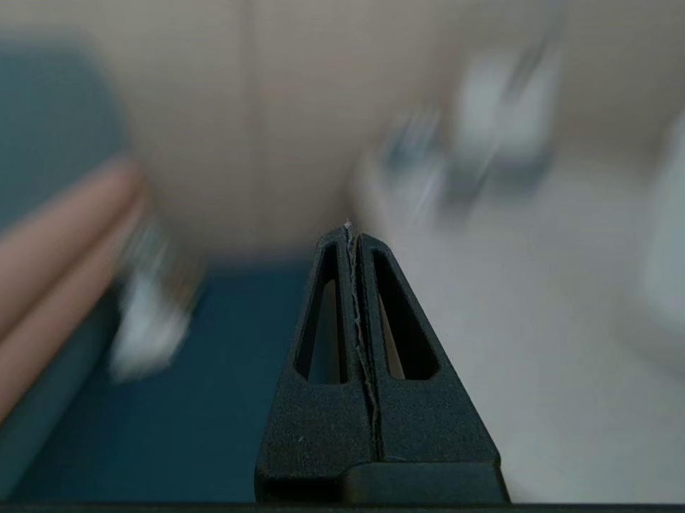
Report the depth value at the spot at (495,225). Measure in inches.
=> 33.7
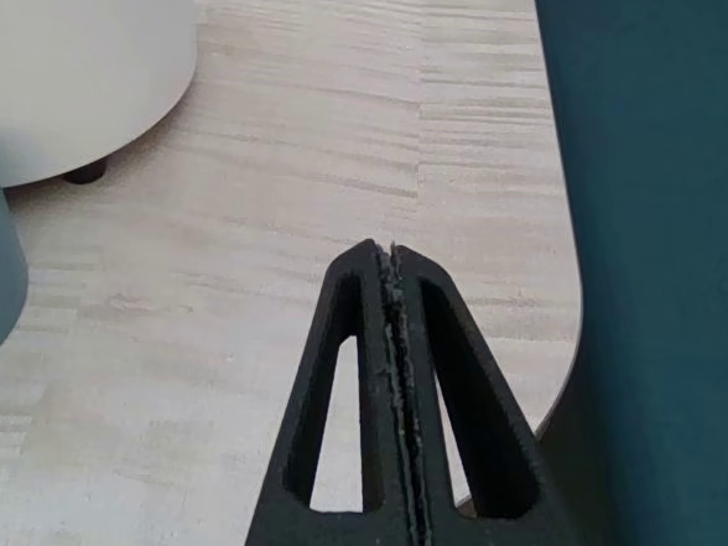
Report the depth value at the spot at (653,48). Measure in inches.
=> 38.3
